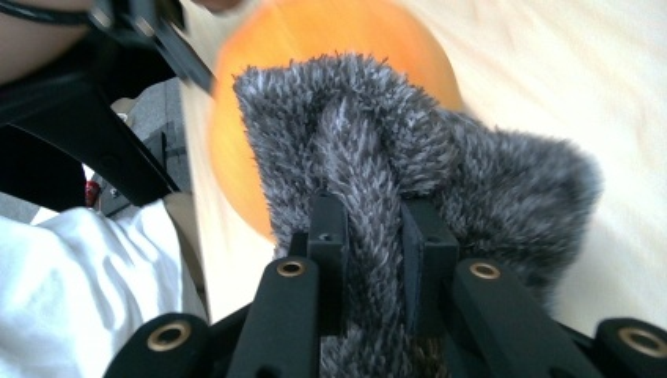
The camera is separated from pixel (630, 35) by 19 cm.
The camera is separated from the grey fuzzy cloth near (504, 181) by 9 cm.
The camera is separated from pixel (354, 315) by 8 cm.
The camera is separated from pixel (434, 320) by 8 cm.
The camera is separated from pixel (559, 199) by 9 cm.
